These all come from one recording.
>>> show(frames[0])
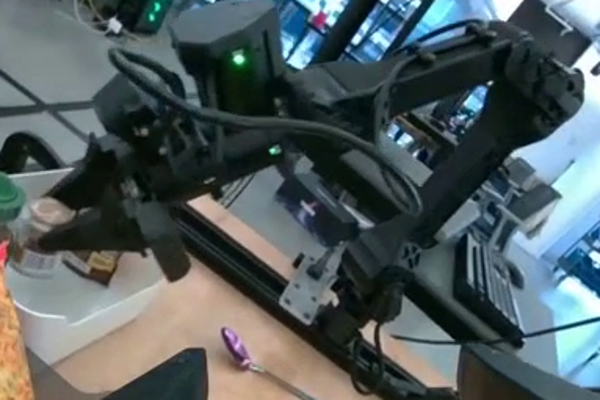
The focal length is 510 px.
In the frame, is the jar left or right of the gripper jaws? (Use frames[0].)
left
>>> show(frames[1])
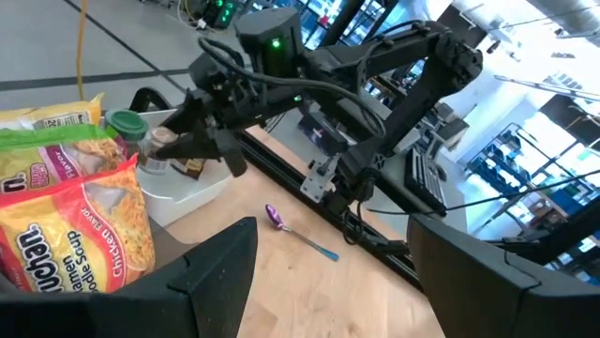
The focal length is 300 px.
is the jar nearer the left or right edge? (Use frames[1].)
left
